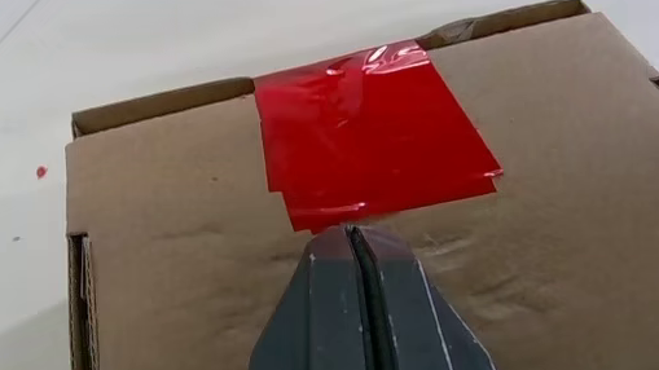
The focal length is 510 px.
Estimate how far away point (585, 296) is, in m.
0.097
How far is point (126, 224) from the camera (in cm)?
11.7
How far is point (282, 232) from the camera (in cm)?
11.0
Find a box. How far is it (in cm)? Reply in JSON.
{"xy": [585, 272], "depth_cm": 10.0}
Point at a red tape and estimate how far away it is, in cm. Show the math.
Position in the image: (367, 133)
Endpoints: (266, 157), (464, 113)
Apparent size = √((464 - 266)² + (157 - 113)²) = 203 px
Physical size ≈ 4.9 cm
Distance = focal length × physical size / apparent size = 510 × 4.9 / 203 = 12.3 cm
